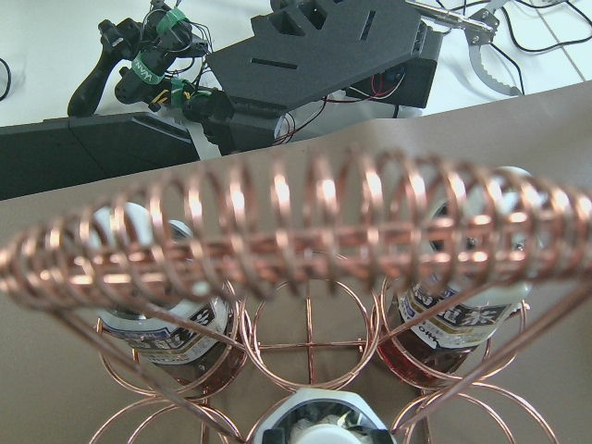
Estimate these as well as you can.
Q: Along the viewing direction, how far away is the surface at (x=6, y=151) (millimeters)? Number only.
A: 432
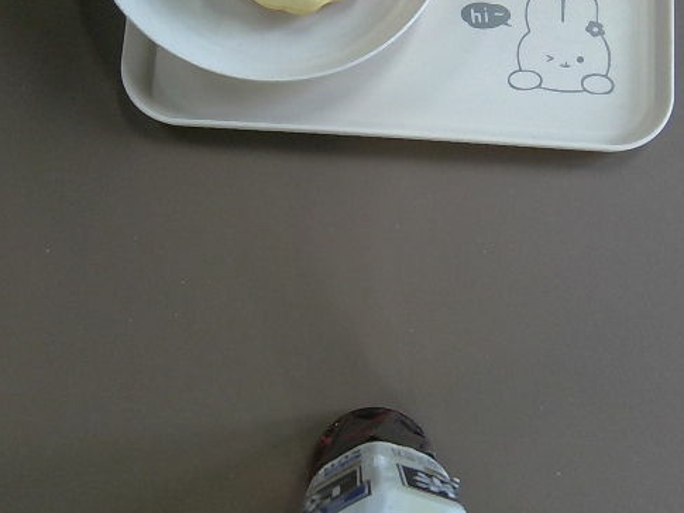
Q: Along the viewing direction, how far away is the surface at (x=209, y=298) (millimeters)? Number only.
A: 363
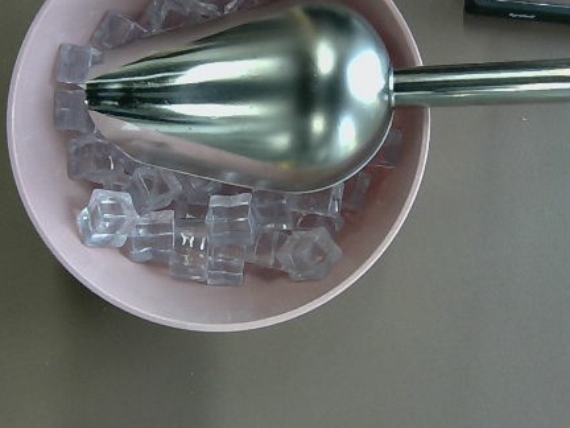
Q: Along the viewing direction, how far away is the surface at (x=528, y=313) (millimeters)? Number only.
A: 387
